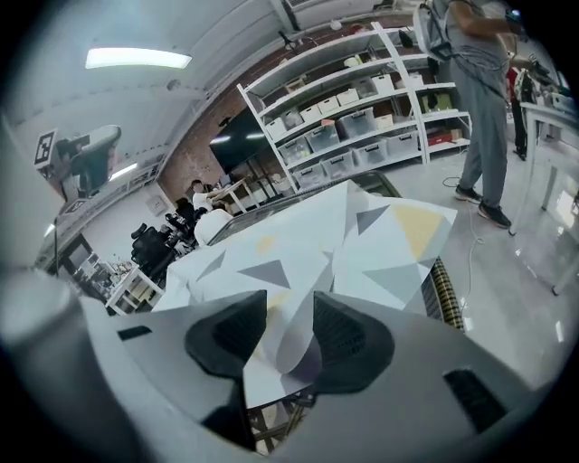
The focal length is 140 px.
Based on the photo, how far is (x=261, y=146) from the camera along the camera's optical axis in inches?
77.82

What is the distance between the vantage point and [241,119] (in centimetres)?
176.8

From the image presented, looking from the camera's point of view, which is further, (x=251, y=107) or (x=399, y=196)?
(x=251, y=107)

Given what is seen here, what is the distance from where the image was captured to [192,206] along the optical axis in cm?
246.4

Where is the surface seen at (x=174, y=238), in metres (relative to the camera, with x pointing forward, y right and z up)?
(3.139, -3.194, -0.332)

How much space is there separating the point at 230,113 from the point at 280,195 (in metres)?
1.95

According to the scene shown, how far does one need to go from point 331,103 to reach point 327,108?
0.07 meters

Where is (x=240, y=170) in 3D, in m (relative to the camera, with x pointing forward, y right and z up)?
(2.767, -1.063, 1.223)

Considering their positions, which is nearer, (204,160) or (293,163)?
(293,163)

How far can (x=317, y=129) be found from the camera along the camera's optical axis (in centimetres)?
147.2

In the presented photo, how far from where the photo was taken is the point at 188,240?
3.26m

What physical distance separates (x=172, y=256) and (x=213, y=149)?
2.02m

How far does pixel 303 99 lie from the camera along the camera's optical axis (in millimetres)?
1618

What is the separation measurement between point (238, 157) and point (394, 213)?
101.27 inches

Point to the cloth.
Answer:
(317,245)

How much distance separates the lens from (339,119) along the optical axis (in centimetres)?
139.9

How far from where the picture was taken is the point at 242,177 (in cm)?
285.7

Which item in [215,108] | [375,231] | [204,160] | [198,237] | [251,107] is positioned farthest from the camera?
[204,160]
